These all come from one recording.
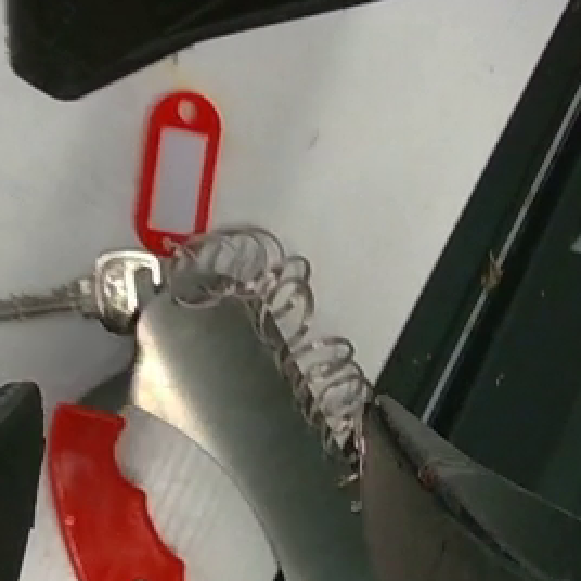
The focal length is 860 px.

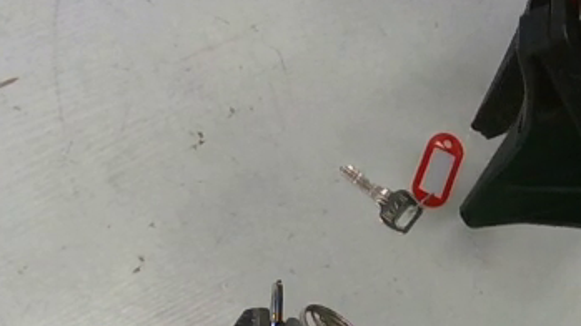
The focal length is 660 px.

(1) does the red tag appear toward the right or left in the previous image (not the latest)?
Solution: left
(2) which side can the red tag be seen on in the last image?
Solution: right
